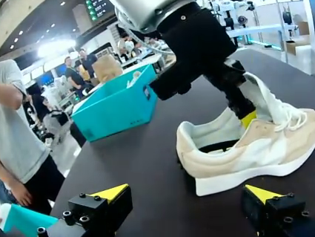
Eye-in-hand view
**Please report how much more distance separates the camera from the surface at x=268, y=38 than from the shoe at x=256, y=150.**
Close to 2.90 meters.

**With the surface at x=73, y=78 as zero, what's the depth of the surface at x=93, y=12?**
That's about 1.87 meters.

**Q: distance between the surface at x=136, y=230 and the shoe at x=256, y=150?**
Looks like 0.24 meters.

